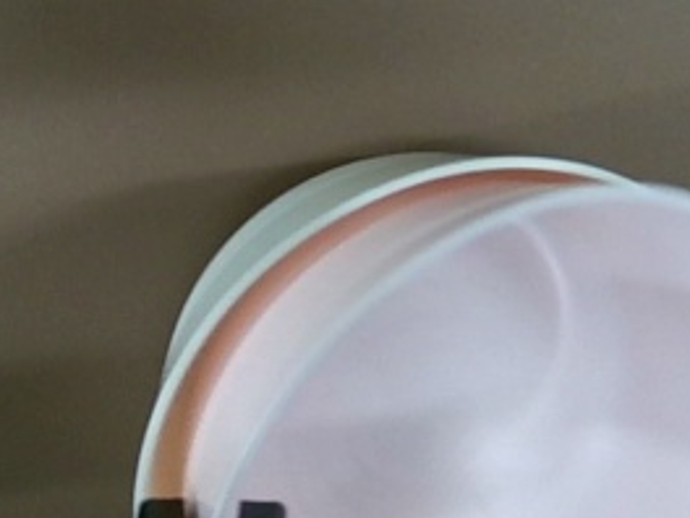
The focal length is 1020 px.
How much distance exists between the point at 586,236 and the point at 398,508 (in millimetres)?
71

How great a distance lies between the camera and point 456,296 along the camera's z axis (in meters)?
0.22

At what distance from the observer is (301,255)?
18.6 cm

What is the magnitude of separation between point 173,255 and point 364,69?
53 mm

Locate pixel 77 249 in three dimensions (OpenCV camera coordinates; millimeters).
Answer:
(-53, -2, 196)

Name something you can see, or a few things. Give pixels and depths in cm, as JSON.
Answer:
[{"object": "white bowl", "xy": [262, 252], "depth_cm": 18.4}]

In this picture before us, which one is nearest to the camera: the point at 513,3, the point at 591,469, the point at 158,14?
the point at 158,14

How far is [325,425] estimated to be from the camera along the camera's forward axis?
221mm

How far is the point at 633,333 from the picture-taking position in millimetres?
219

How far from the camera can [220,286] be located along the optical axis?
189mm

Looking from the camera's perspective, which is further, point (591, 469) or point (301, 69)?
point (591, 469)

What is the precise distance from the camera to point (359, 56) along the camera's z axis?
0.20 metres

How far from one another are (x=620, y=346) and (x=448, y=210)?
6.2 centimetres

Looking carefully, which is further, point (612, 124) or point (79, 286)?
point (612, 124)

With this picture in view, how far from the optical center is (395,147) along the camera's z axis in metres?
0.21

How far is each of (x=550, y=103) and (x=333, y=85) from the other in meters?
0.05

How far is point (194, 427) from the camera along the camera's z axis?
0.594 ft

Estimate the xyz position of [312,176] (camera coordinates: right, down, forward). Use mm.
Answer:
(-7, -17, 206)
